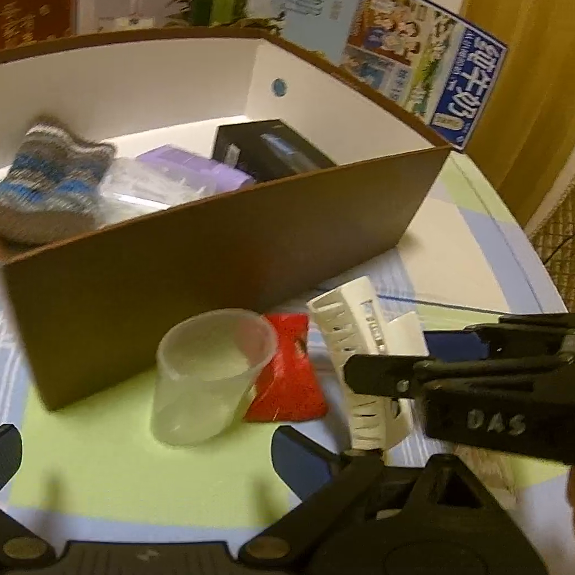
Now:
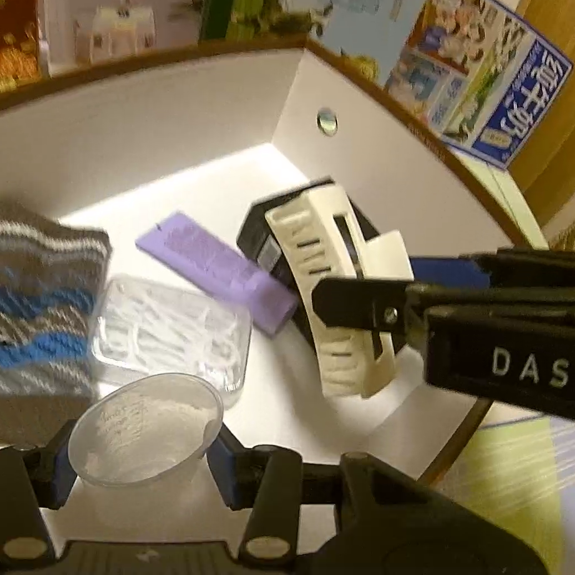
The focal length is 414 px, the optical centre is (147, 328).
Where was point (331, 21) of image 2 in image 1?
[284, 23]
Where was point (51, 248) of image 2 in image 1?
[75, 150]
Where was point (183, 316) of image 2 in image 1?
[166, 180]
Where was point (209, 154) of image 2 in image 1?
[193, 114]
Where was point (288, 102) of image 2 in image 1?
[253, 80]
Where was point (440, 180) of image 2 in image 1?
[358, 105]
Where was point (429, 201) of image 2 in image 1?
[354, 122]
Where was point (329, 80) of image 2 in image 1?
[277, 56]
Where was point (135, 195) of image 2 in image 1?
[138, 135]
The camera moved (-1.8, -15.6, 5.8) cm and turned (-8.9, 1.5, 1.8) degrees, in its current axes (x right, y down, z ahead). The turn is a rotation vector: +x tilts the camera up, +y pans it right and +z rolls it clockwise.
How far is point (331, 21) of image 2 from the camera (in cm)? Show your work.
In image 1: (284, 23)
Lens distortion: too large to triangulate
Depth by eye ≈ 26.7 cm
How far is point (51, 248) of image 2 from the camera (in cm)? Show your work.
In image 1: (75, 150)
Lens distortion: too large to triangulate
Depth by eye ≈ 25.1 cm
